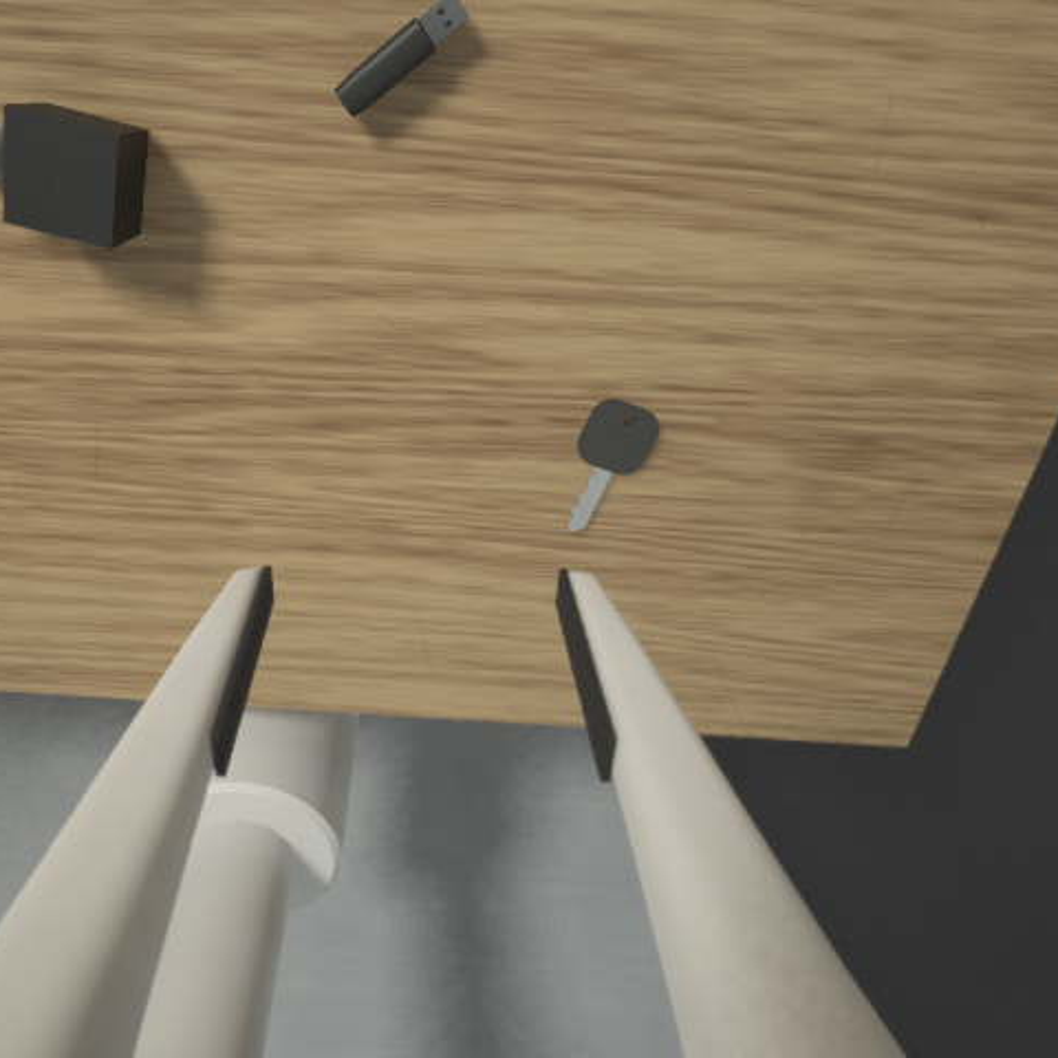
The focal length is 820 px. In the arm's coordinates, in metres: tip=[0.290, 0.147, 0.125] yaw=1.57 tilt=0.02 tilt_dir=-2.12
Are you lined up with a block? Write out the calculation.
Block: at (73, 175)
Going straight down, the gripper lands at: (425, 328)
Offset right in the image ~ -0.100 m
Offset up in the image ~ 0.049 m
Image right, in the arm's axes = (cos(yaw), sin(yaw)) = (cos(1.57), sin(1.57)) = (0.001, 1.000)
Image up, in the arm's axes = (-sin(yaw), cos(yaw)) = (-1.000, 0.001)
Move = offset right * image right + offset up * image up = -0.100 * (0.001, 1.000) + 0.049 * (-1.000, 0.001) = (-0.049, -0.100) m
New position = tip + move = (0.290, 0.147) + (-0.049, -0.100) = (0.241, 0.047) m
Length of the move = sqrt((-0.049)**2 + (-0.100)**2) = 0.111 m
Lined up (within 0.02 m)? 0.111 >= 0.02, so no
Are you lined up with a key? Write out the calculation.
Key: at (611, 450)
Going straight down, the gripper lands at: (425, 328)
Offset right in the image ~ 0.068 m
Offset up in the image ~ -0.043 m
Image right, in the arm's axes = (cos(yaw), sin(yaw)) = (cos(1.57), sin(1.57)) = (0.001, 1.000)
Image up, in the arm's axes = (-sin(yaw), cos(yaw)) = (-1.000, 0.001)
Move = offset right * image right + offset up * image up = 0.068 * (0.001, 1.000) + (-0.043) * (-1.000, 0.001) = (0.043, 0.068) m
New position = tip + move = (0.290, 0.147) + (0.043, 0.068) = (0.333, 0.215) m
Length of the move = sqrt(0.043**2 + 0.068**2) = 0.080 m
Lined up (within 0.02 m)? 0.080 >= 0.02, so no
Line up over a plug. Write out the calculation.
Plug: at (400, 56)
Going straight down, the gripper lands at: (425, 328)
Offset right in the image ~ -0.008 m
Offset up in the image ~ 0.080 m
Image right, in the arm's axes = (cos(yaw), sin(yaw)) = (cos(1.57), sin(1.57)) = (0.001, 1.000)
Image up, in the arm's axes = (-sin(yaw), cos(yaw)) = (-1.000, 0.001)
Move = offset right * image right + offset up * image up = -0.008 * (0.001, 1.000) + 0.080 * (-1.000, 0.001) = (-0.080, -0.008) m
New position = tip + move = (0.290, 0.147) + (-0.080, -0.008) = (0.210, 0.139) m
Length of the move = sqrt((-0.080)**2 + (-0.008)**2) = 0.080 m
Lined up to begin with (within 0.02 m)? 0.080 >= 0.02, so no
